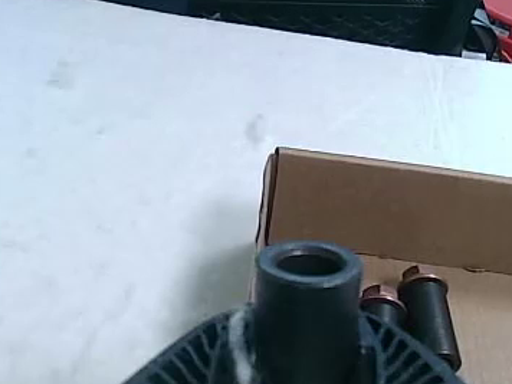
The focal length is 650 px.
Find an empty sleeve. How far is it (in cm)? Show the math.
Location: (305, 298)
Opposite edges: (253, 346), (356, 354)
Size in pixels = sqrt((356 - 253)**2 + (354 - 346)**2) = 103 px
True size ~ 1.9 cm
Depth = focal length * true size / size in pixels = 650 * 1.9 / 103 = 12.0 cm
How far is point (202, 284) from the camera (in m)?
0.27
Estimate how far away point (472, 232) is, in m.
0.28
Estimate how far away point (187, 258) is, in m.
0.28
